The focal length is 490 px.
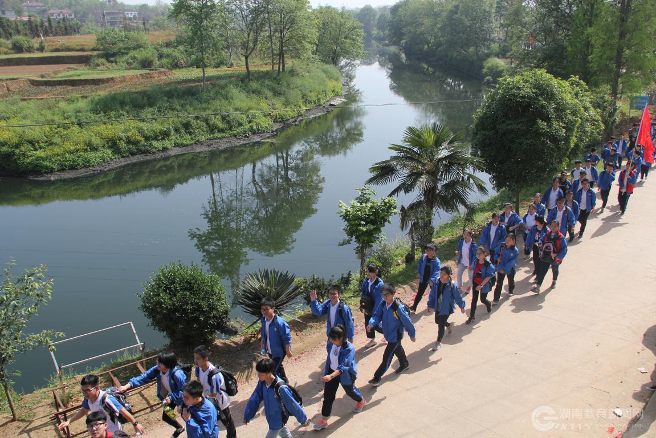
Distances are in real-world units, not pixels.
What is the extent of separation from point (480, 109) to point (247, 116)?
942 inches

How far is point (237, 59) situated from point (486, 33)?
29.1 meters

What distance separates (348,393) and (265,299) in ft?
4.88

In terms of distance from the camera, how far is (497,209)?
49.1ft

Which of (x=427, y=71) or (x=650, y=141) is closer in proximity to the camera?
(x=650, y=141)

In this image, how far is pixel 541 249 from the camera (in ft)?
27.6

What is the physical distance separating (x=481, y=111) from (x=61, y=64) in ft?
168

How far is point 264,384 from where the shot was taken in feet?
16.1

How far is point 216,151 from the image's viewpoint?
2964cm

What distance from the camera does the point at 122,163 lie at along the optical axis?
26.8 m

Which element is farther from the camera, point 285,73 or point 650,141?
point 285,73

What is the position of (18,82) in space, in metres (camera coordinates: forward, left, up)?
(36.34, 22.97, 10.09)

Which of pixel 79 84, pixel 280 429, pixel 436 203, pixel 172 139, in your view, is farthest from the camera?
pixel 79 84

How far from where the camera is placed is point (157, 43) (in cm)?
5831

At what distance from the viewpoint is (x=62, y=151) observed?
25422mm

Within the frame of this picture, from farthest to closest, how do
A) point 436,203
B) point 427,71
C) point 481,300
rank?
point 427,71, point 436,203, point 481,300

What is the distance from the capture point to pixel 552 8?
26938 mm

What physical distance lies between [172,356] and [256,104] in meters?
32.2

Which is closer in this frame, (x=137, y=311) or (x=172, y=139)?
(x=137, y=311)

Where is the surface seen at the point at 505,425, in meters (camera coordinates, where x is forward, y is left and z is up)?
(5.41, -1.96, -2.28)

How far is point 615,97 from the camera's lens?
70.5ft

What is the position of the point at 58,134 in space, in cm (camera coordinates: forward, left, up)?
(2630, 1445, 451)

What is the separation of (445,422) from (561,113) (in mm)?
8407
